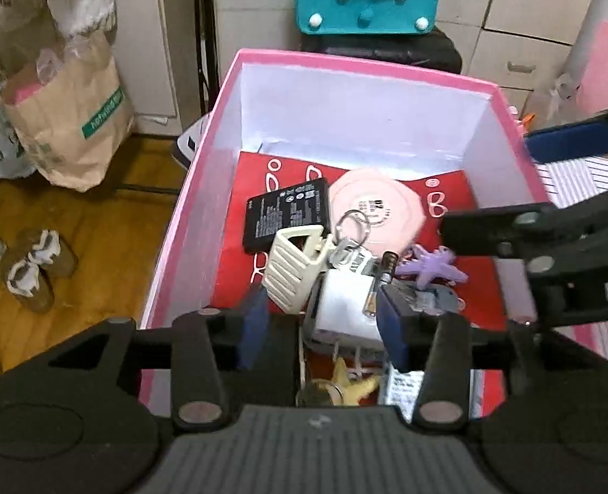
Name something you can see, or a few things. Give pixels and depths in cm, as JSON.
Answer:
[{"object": "pink box", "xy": [224, 89], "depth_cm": 24.4}, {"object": "AA battery", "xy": [386, 268], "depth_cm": 25.6}, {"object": "black case", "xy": [383, 48], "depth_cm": 76.3}, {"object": "purple star clip", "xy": [431, 268], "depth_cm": 26.7}, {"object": "black battery pack", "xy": [288, 213], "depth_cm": 28.6}, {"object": "pink round case", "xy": [379, 204], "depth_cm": 29.0}]

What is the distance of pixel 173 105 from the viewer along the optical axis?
1.21m

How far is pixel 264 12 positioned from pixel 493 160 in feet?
2.65

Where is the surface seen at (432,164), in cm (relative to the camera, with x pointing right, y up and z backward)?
(11.2, 7.1, -34.2)

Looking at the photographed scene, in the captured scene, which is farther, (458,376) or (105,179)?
(105,179)

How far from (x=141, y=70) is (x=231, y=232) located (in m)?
1.04

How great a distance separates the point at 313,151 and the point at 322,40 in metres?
0.54

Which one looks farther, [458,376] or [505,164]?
[505,164]

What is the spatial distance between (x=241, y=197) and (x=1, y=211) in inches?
47.60

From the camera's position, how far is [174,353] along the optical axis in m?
0.09

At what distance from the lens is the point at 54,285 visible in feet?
3.23

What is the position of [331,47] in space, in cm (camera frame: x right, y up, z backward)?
(5.5, 40.0, -75.6)

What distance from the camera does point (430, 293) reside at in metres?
0.26

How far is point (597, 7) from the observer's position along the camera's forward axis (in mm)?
807

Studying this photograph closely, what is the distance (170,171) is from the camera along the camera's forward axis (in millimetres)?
1234

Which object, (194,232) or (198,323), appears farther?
(194,232)

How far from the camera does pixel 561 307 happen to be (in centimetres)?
8.9

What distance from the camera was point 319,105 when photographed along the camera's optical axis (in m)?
0.31
